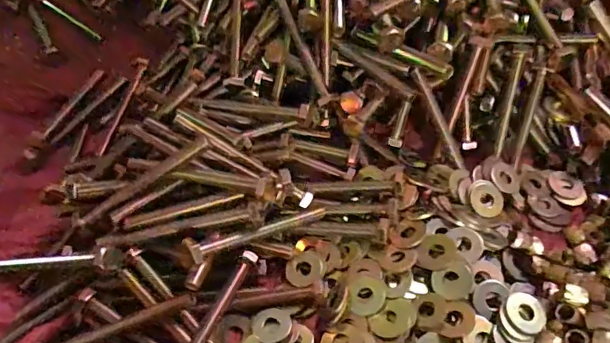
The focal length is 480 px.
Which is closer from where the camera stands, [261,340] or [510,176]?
[261,340]

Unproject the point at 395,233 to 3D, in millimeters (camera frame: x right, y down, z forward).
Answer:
(60, 42, 316)

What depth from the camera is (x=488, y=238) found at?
12.11 inches

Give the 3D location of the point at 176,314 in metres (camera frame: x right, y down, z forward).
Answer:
(-0.076, 0.085, 0.279)

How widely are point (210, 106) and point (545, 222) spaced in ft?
0.851

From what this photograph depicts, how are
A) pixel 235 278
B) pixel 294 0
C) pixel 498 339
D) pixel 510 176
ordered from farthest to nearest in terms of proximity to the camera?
1. pixel 294 0
2. pixel 510 176
3. pixel 235 278
4. pixel 498 339

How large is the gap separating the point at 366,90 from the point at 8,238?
28.1 centimetres

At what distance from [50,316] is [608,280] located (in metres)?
0.338

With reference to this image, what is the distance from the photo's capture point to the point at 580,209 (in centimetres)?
33.7

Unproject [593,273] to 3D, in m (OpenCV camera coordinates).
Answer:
(0.179, 0.063, 0.291)

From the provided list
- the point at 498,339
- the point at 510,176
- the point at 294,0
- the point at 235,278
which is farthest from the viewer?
the point at 294,0

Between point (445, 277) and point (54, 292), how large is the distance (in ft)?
0.805

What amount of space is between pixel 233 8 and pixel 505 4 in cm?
21.0

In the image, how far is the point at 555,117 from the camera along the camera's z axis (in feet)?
1.221

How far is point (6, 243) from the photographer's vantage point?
1.107 feet

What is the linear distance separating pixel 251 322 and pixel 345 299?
60mm

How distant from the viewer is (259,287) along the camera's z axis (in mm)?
307

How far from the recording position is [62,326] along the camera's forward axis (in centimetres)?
28.9

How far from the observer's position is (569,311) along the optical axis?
266 mm

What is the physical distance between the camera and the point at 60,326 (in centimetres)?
28.9

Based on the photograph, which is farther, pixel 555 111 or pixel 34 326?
pixel 555 111

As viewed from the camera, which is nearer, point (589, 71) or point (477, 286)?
point (477, 286)

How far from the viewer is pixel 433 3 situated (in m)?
0.355
